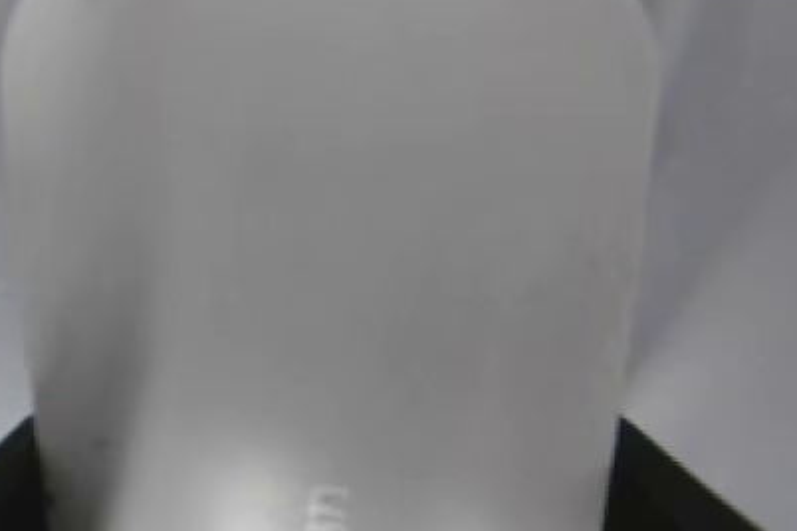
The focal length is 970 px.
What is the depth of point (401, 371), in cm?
10.4
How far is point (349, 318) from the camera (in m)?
0.10
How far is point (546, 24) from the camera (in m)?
0.10
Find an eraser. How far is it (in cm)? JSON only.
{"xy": [326, 290], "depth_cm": 10.1}
